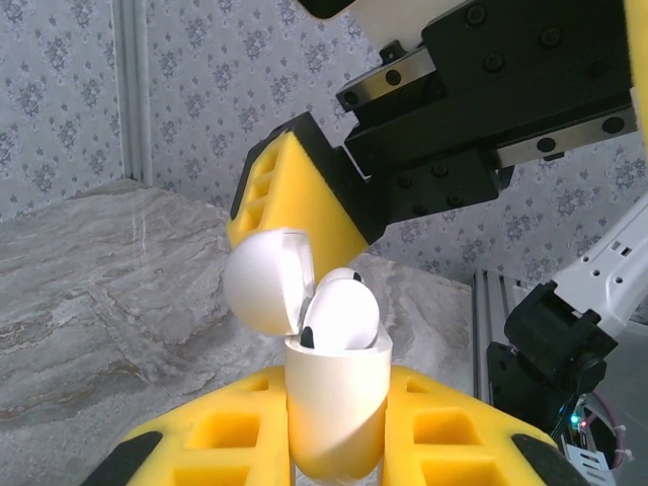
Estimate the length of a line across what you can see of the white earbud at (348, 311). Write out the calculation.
Real size ~ 1.5 cm
Opposite edges: (306, 311), (379, 311)
Size in pixels = 379 - 306 = 73 px
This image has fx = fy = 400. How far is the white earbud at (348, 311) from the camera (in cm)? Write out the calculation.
Distance from the camera = focal length * real size / size in pixels = 400 * 1.5 / 73 = 8.2 cm
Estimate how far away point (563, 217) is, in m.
0.653
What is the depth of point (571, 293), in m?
0.370
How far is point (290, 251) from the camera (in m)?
0.079
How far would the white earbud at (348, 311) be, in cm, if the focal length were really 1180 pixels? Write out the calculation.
Distance from the camera = focal length * real size / size in pixels = 1180 * 1.5 / 73 = 24.2 cm
